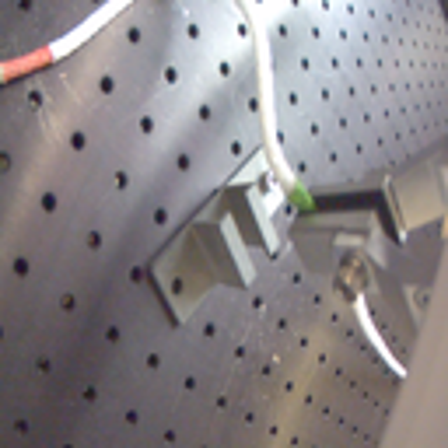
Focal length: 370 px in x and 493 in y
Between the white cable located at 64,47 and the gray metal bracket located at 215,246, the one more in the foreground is the white cable.
